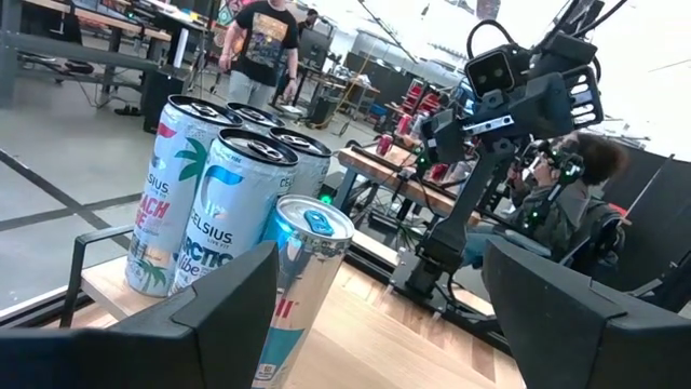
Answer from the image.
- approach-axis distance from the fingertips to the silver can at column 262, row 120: 0.214 metres
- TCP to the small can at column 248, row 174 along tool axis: 0.103 metres
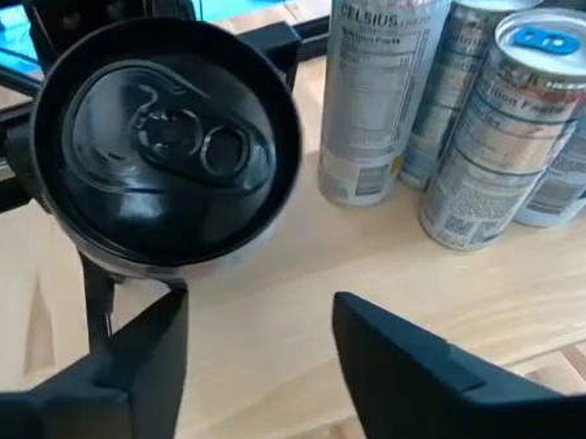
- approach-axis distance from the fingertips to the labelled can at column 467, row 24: 0.138 metres
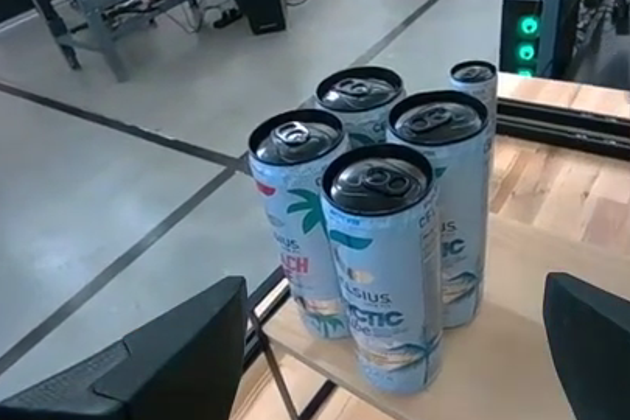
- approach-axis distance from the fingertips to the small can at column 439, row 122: 0.166 metres
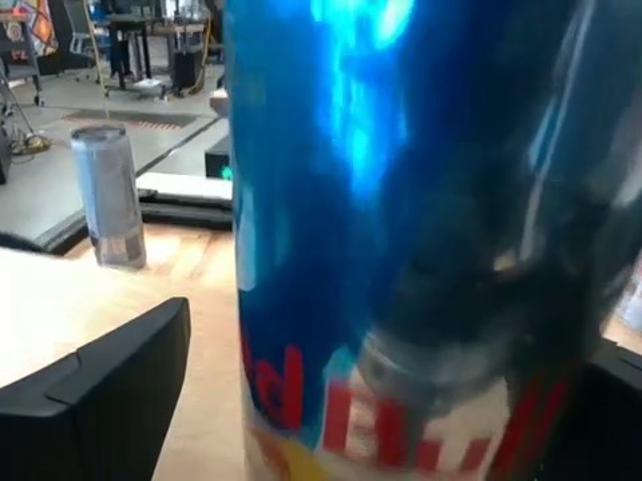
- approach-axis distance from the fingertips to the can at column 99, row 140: 0.340 metres
